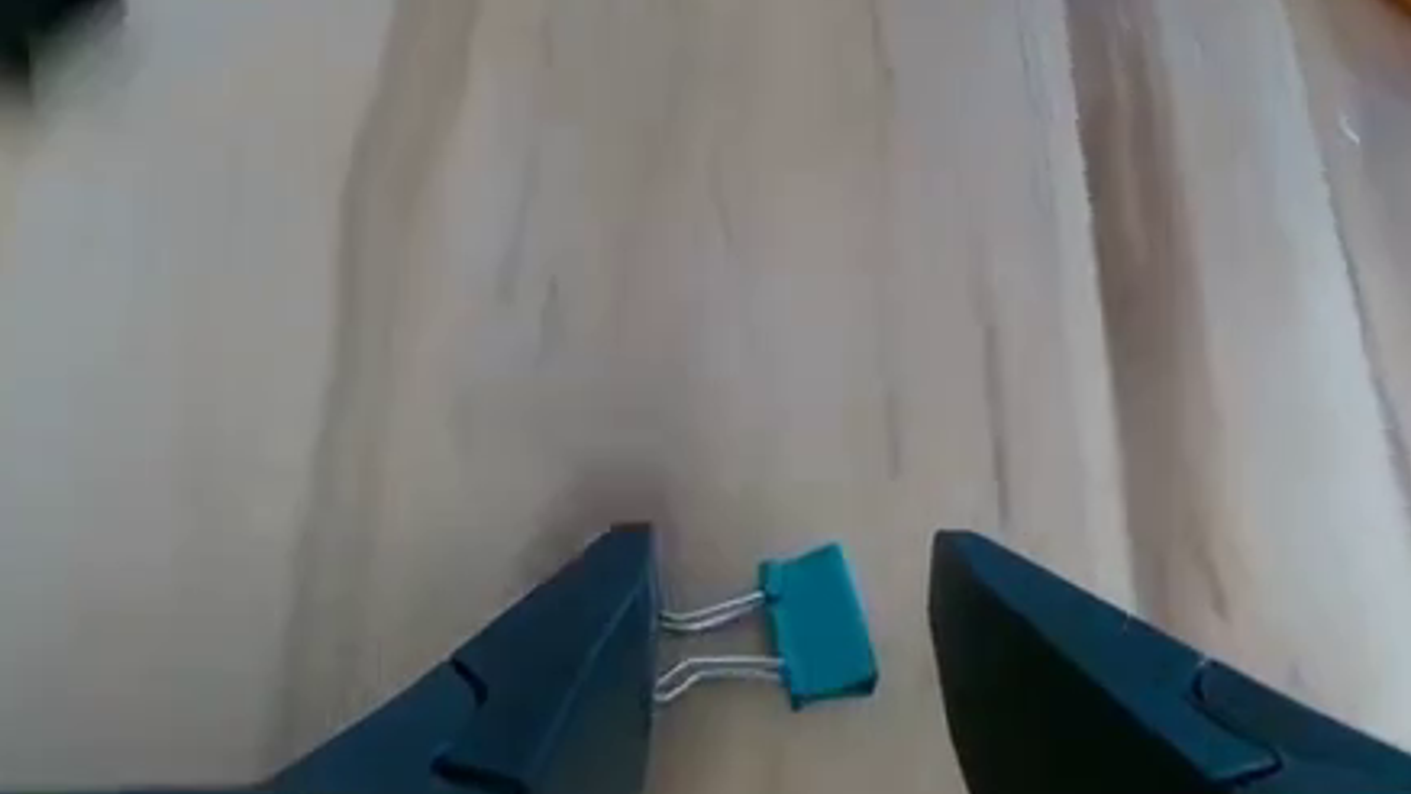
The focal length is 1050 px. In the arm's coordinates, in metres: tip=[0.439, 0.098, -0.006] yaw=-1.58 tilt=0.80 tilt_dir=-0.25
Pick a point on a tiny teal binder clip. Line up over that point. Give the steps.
Tiny teal binder clip: at (808, 627)
Going straight down, the gripper lands at: (804, 573)
Error right in the image ≈ 0.000 m
Error up in the image ≈ -0.005 m
Image right, in the arm's axes = (cos(yaw), sin(yaw)) = (cos(-1.58), sin(-1.58)) = (-0.009, -1.000)
Image up, in the arm's axes = (-sin(yaw), cos(yaw)) = (1.000, -0.009)
Move = error right × image right + error up × image up = 0.000 × (-0.009, -1.000) + (-0.005) × (1.000, -0.009) = (-0.005, 0.000) m
New position = tip + move = (0.439, 0.098) + (-0.005, 0.000) = (0.434, 0.098) m
Distance to move = √((-0.005)² + 0.000²) = 0.005 m
Lined up before the move (within 0.02 m)? 0.005 < 0.02, so yes
